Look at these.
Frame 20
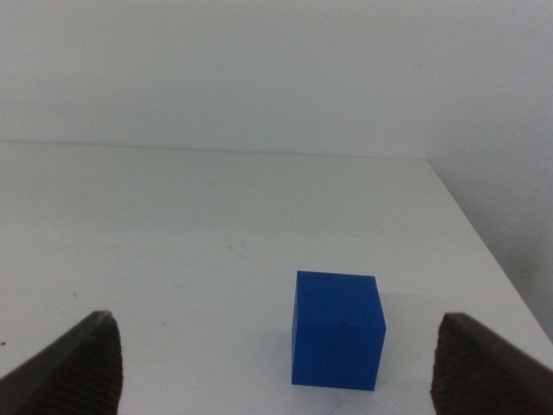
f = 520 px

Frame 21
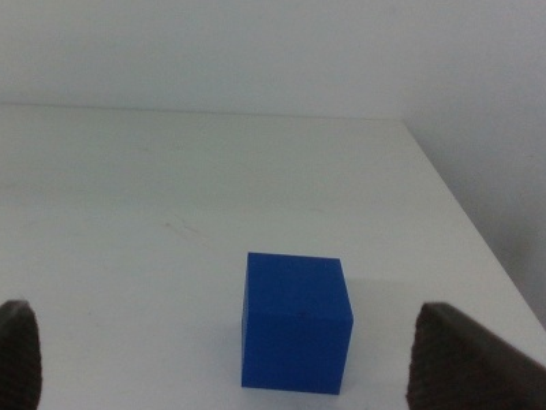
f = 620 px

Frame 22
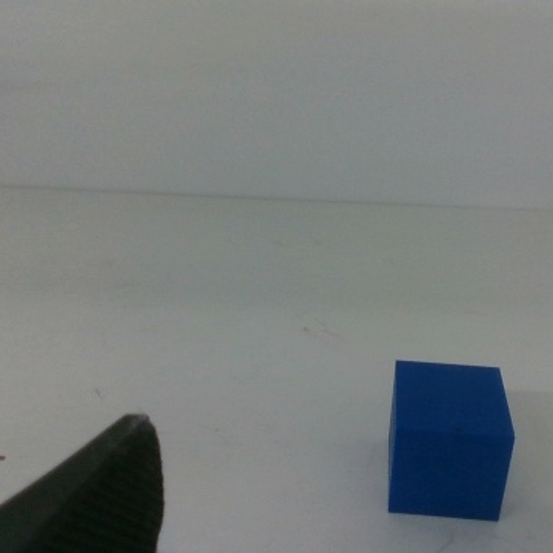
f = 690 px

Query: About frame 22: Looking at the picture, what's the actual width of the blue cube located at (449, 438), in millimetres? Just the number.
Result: 51
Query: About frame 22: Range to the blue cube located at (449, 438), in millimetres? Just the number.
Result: 286
